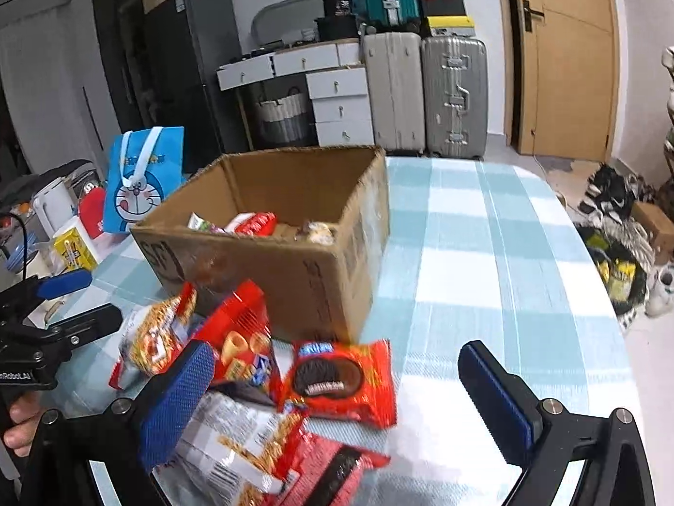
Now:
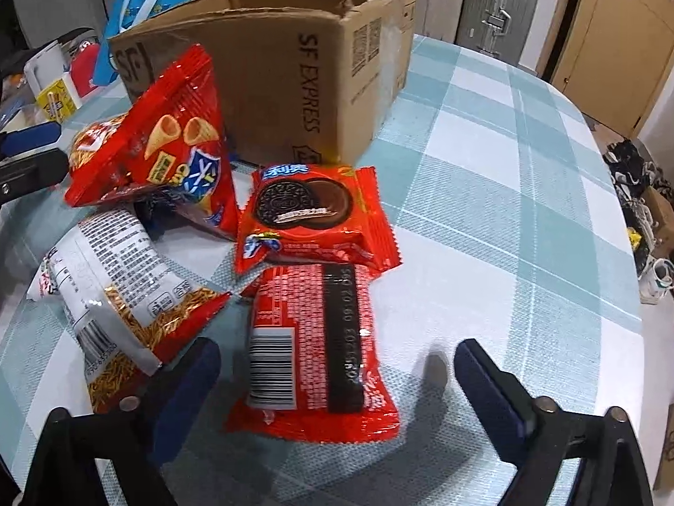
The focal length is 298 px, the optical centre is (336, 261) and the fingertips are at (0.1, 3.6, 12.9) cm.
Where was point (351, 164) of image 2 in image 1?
[359, 335]
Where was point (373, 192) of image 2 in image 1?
[382, 361]
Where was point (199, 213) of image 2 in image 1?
[258, 393]
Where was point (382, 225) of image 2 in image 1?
[386, 391]
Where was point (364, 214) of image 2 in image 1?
[372, 387]
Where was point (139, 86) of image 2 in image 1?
[168, 273]
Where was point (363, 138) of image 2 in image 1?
[365, 305]
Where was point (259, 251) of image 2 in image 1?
[295, 411]
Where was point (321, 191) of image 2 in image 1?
[341, 367]
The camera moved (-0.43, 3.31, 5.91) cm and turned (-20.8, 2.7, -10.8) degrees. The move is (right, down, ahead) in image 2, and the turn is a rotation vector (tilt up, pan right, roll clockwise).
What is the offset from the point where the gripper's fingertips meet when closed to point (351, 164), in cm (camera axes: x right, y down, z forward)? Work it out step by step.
Match in image 1: (359, 335)
Lens distortion: too large to triangulate
Depth ≈ 18.5 cm
Right of the camera ≈ 0.9 cm
Down from the camera ≈ -6.2 cm
From the fingertips = (right, down, depth) - fingertips = (0.9, -6.2, 18.5) - (0.1, 3.6, 12.9) = (0.8, -9.8, 5.6) cm
Is that point where the fingertips would close? no
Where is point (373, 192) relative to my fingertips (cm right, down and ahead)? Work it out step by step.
Match in image 1: (382, 361)
Lens distortion: too large to triangulate
Depth ≈ 16.3 cm
Right of the camera = (x - centre x) * depth / focal length = (373 - 336) * 16.3 / 298 = 2.0 cm
Down from the camera = (y - centre y) * depth / focal length = (192 - 261) * 16.3 / 298 = -3.8 cm
From the fingertips = (right, down, depth) - fingertips = (2.0, -3.8, 16.3) - (0.1, 3.6, 12.9) = (1.9, -7.4, 3.4) cm
Is that point where the fingertips would close? no
